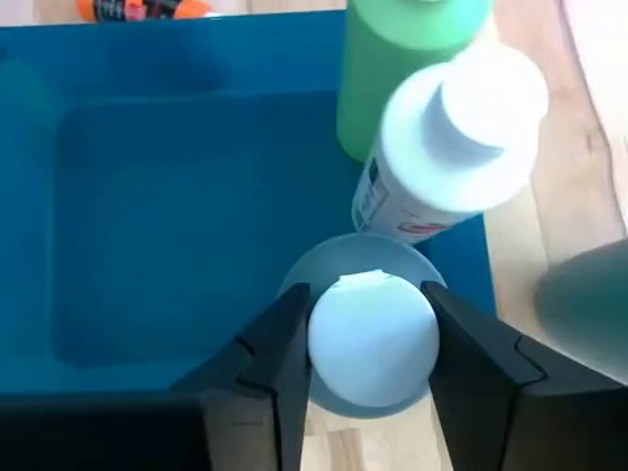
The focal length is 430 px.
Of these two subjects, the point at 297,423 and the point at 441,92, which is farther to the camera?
the point at 441,92

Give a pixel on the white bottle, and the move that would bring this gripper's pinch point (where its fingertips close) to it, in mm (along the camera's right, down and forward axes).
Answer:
(454, 145), offset (22, -42, 4)

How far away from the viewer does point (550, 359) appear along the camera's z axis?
6.5 centimetres

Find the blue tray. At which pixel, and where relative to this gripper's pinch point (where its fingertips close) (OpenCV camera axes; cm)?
(115, 236), offset (-13.8, -1.7, 16.0)

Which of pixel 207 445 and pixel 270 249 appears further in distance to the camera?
pixel 270 249

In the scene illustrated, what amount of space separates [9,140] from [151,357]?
146mm

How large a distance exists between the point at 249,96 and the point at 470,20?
0.171 meters

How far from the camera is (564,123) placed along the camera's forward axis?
27.0cm

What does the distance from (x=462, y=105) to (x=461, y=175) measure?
0.025m

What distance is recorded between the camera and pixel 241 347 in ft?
0.237

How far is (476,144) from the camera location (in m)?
0.105

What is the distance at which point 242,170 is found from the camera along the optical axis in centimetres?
27.2

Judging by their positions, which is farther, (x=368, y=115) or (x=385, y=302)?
(x=368, y=115)

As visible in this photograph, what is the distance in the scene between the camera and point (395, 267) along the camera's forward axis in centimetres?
11.1

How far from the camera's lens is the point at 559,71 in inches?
10.84

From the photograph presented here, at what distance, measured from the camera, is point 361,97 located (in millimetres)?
182

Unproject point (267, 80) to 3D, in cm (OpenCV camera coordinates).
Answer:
(-2.8, -9.6, 26.3)

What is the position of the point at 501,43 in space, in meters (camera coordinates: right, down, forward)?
(0.127, -0.130, 0.279)

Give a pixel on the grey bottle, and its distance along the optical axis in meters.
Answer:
[372, 343], 0.086 meters

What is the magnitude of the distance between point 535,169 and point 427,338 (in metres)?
0.226
